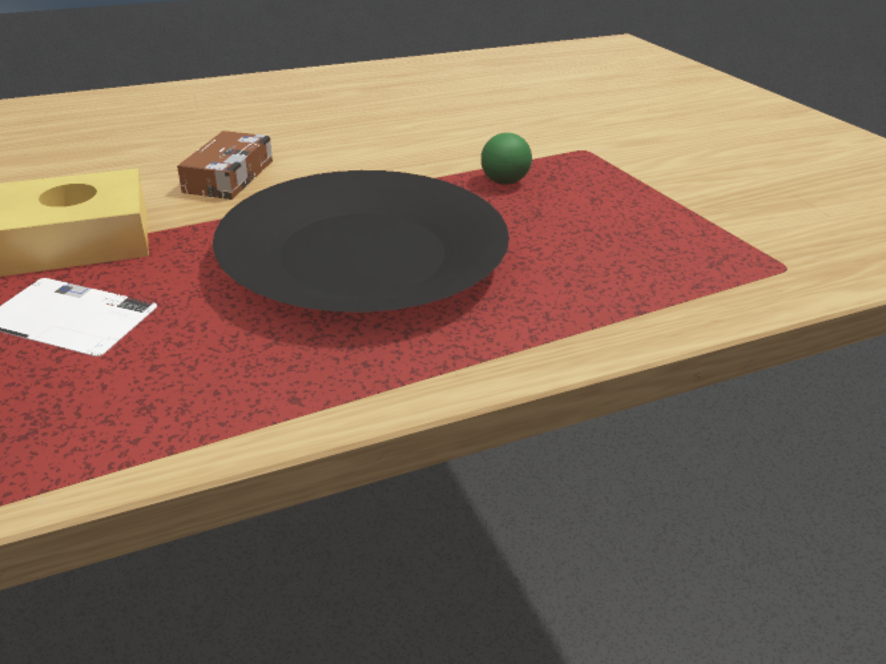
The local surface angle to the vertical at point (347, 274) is 90°.
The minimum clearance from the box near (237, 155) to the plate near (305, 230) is 3.7 centimetres.
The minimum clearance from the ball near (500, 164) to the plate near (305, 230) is 4.4 centimetres.
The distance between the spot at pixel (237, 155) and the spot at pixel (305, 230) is 10.7 centimetres.
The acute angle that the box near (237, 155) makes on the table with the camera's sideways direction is 77°.
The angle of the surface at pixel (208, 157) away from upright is 90°.
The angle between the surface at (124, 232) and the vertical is 0°.
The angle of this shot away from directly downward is 54°.
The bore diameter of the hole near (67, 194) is 3.6 centimetres.
